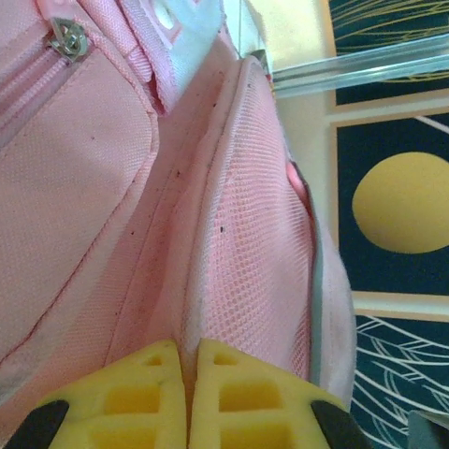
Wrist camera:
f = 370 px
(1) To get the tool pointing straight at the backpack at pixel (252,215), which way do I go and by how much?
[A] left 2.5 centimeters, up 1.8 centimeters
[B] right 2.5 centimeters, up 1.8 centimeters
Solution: B
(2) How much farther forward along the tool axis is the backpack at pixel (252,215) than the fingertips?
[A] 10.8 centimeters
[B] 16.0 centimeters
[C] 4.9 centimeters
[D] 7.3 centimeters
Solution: C
